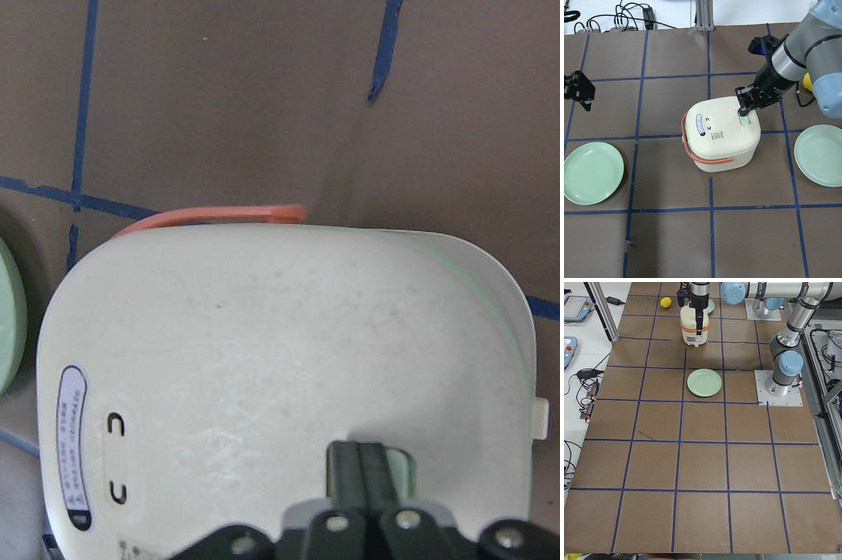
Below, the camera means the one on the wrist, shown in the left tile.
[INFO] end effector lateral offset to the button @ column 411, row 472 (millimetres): right: 15
